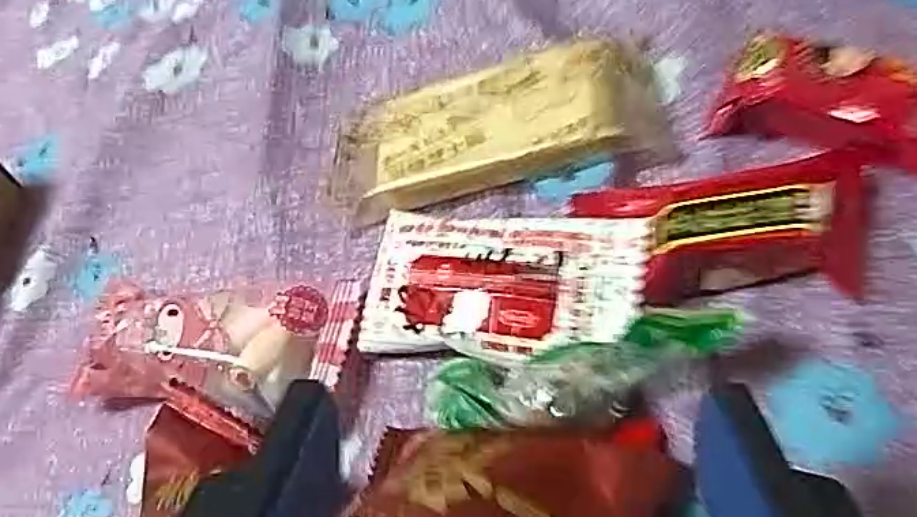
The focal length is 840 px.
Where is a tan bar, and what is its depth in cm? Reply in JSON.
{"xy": [502, 124], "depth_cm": 22.1}
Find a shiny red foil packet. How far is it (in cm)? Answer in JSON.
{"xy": [526, 516], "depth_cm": 13.7}
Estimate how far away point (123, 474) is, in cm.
21.1
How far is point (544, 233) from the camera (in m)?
0.194
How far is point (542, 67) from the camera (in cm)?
22.6
